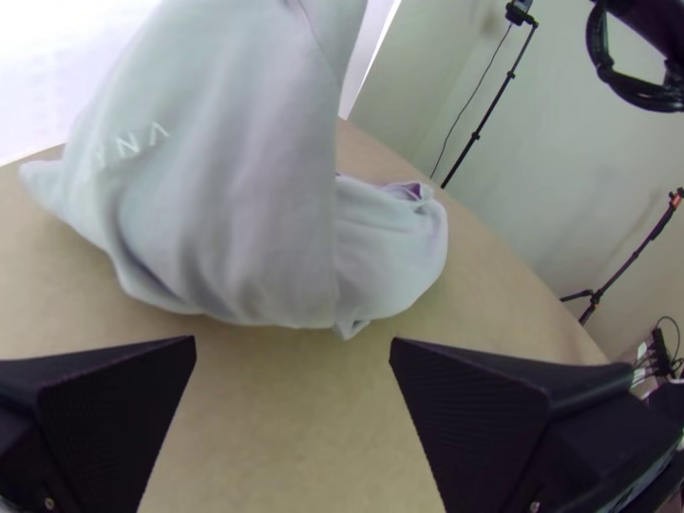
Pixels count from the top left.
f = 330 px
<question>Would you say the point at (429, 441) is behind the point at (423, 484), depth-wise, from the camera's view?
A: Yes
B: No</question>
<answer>B</answer>
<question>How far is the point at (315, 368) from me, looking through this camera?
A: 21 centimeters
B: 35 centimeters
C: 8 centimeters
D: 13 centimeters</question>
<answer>A</answer>
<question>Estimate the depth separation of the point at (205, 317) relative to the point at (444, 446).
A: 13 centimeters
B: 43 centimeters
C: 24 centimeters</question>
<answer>A</answer>
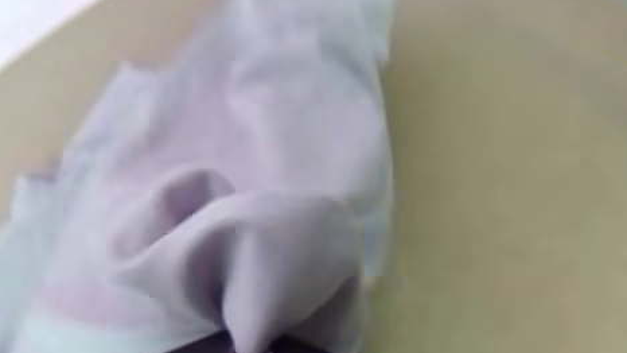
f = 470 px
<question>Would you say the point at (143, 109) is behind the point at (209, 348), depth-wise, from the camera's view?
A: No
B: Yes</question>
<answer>B</answer>
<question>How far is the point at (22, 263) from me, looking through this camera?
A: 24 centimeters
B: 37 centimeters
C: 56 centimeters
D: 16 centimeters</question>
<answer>A</answer>
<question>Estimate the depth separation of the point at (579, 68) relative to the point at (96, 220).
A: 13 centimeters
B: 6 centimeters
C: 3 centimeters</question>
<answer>A</answer>
